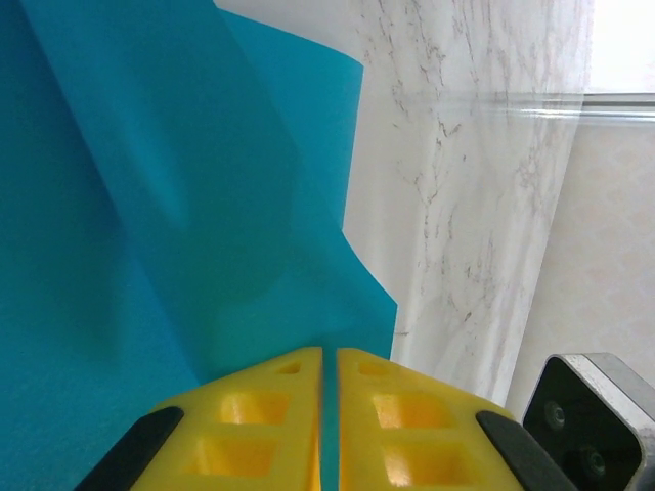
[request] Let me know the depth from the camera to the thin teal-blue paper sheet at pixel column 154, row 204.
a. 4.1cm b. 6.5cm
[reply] b. 6.5cm
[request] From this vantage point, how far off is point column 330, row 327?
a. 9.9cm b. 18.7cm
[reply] a. 9.9cm
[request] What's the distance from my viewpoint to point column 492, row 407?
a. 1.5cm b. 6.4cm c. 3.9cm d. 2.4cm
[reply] b. 6.4cm
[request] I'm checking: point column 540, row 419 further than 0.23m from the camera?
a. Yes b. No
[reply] b. No
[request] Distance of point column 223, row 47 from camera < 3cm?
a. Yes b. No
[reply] b. No
